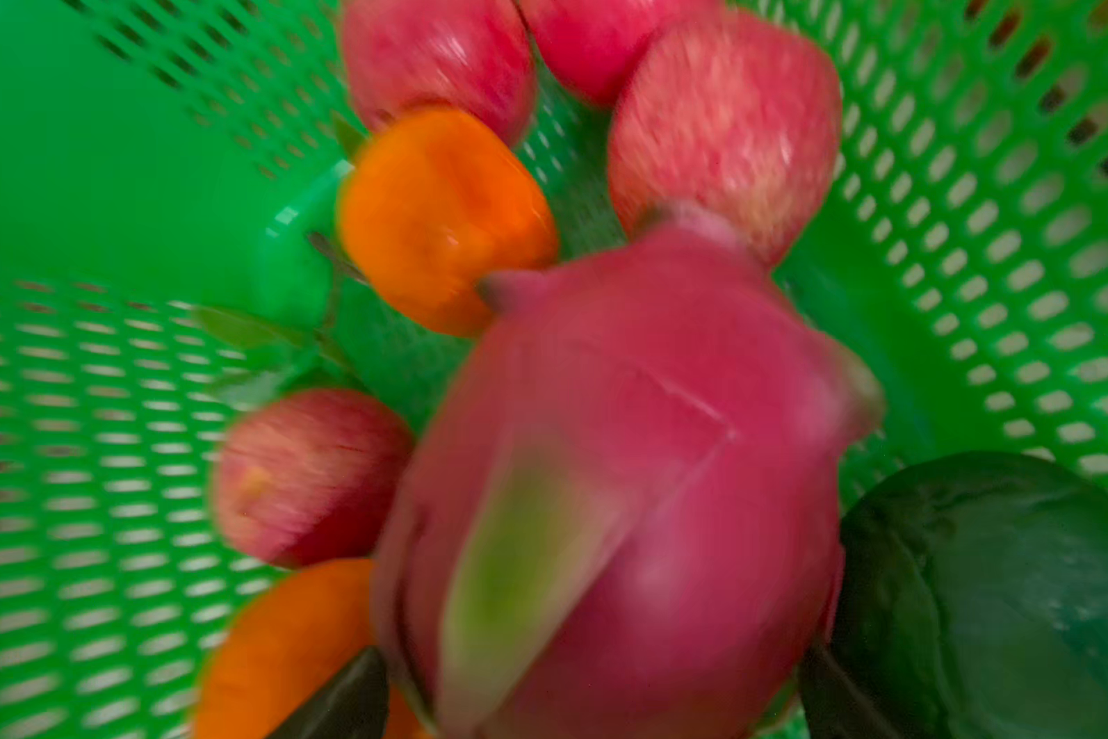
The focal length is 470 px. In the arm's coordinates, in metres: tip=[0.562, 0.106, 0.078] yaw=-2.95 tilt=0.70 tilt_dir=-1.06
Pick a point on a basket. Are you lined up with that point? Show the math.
Basket: at (996, 216)
Spot straight below the gripper: (592, 672)
Offset right in the image ≈ 0.086 m
Offset up in the image ≈ 0.086 m
Image right, in the arm's axes = (cos(yaw), sin(yaw)) = (cos(-2.95), sin(-2.95)) = (-0.982, -0.190)
Image up, in the arm's axes = (-sin(yaw), cos(yaw)) = (0.190, -0.982)
Move = offset right × image right + offset up × image up = 0.086 × (-0.982, -0.190) + 0.086 × (0.190, -0.982) = (-0.068, -0.101) m
Target = tip + move = (0.562, 0.106) + (-0.068, -0.101) = (0.494, 0.005) m
Length of the move = √((-0.068)² + (-0.101)²) = 0.122 m
Lined up (within 0.02 m)? 0.122 ≥ 0.02, so no
